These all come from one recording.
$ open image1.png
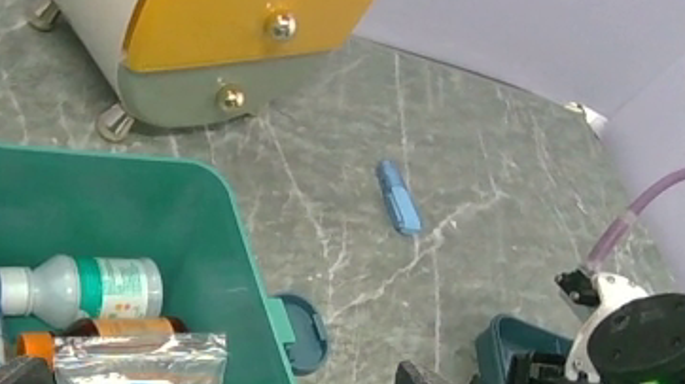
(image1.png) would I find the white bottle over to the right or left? left
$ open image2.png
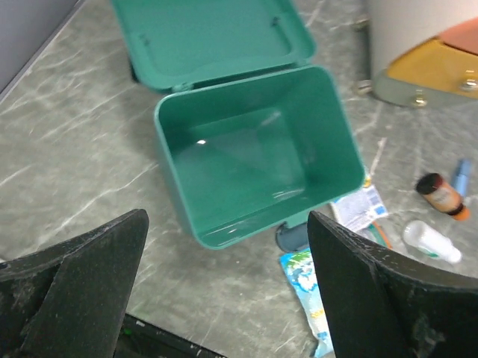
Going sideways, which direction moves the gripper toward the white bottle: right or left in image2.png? right
